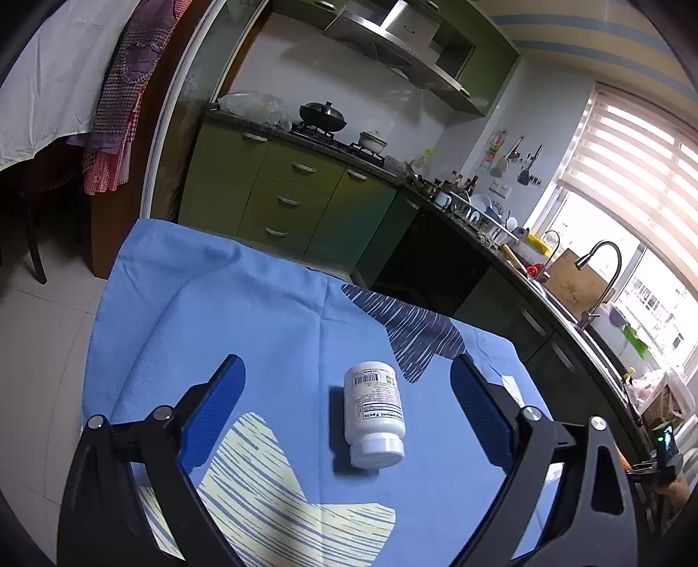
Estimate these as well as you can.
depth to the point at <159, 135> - 642 mm
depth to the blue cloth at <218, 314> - 237 mm
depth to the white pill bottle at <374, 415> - 180 mm
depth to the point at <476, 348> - 396 mm
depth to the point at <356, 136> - 1898 mm
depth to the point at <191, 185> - 1297 mm
